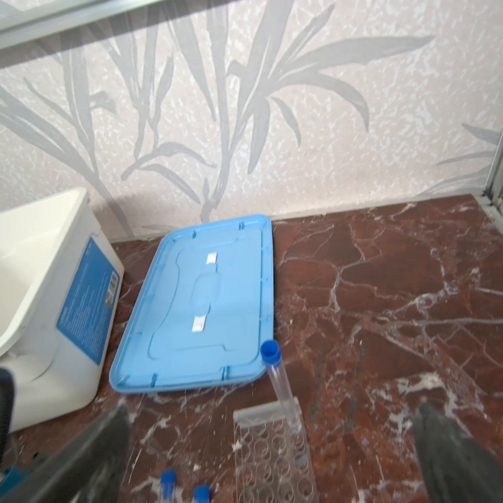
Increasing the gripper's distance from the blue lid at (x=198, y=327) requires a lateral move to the right.
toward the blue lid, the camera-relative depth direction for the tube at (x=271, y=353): farther
